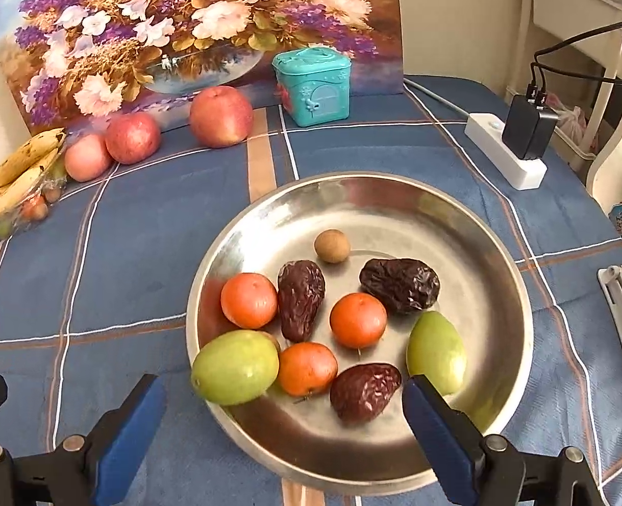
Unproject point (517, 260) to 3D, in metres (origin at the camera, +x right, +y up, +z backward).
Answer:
(0.185, -0.001, -0.236)

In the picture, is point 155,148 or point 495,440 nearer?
point 495,440

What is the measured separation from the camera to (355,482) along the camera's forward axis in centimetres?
12.6

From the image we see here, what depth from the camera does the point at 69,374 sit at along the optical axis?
0.643 feet

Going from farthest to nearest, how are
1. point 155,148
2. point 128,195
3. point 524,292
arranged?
1. point 155,148
2. point 128,195
3. point 524,292

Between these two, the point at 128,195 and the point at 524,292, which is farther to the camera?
the point at 128,195

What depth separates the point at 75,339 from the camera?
0.711ft

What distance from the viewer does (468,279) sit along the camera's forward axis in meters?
0.22

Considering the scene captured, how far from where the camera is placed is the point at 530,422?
156mm

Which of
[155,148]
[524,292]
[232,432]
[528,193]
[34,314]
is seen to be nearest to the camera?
[232,432]

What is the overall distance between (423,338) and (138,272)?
9.48 inches

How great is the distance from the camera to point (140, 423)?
7.5cm

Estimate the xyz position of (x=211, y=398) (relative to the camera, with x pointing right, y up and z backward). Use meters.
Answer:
(-0.050, -0.074, -0.142)

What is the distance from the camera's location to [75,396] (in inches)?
7.24

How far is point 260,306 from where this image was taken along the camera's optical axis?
0.20 m

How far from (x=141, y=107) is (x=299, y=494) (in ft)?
1.60

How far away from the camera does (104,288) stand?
9.70 inches

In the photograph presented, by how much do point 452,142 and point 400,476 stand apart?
13.91 inches

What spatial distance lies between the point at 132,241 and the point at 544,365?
1.258 feet

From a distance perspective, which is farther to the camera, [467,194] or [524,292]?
[467,194]

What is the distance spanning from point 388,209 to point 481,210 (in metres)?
0.10

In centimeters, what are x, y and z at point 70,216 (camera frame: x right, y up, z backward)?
(-30.8, 5.9, -31.6)

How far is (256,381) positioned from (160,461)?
10.4 cm
